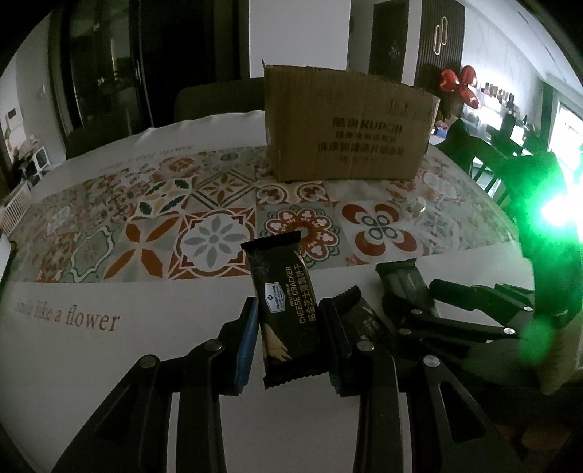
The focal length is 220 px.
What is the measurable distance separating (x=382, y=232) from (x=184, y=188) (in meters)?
0.27

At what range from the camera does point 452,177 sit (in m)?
0.35

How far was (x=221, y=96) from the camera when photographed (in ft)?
1.83

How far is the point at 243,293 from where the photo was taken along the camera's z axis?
180 mm

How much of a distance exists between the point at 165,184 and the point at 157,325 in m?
0.23

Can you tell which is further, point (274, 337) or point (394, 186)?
point (394, 186)

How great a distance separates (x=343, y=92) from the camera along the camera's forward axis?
20.1 centimetres

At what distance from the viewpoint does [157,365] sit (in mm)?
61

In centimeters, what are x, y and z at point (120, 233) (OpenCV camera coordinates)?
(-21.5, -1.8, 22.7)

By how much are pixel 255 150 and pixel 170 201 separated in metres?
0.18

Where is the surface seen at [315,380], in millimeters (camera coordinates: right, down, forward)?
(18, 91, 133)

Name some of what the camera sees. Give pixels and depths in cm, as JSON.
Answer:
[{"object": "patterned tile cloth", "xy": [157, 226], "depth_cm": 23.5}, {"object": "black cheese cracker packet", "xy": [286, 313], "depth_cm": 11.2}]

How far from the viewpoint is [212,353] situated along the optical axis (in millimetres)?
69

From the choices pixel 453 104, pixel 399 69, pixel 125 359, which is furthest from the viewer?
pixel 399 69

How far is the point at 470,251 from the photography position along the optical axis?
215 mm

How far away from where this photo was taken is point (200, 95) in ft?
1.78

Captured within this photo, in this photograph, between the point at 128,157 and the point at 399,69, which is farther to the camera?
the point at 399,69

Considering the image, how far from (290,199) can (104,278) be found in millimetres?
238
